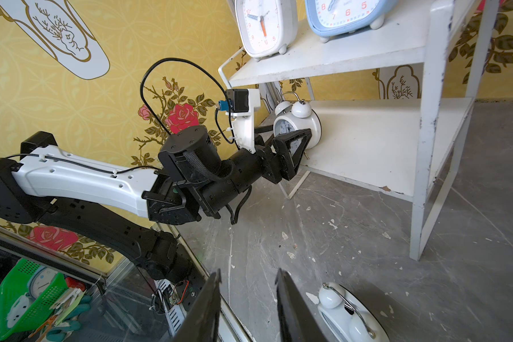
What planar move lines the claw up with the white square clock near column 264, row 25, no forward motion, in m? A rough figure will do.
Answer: 0.03 right and 0.14 up
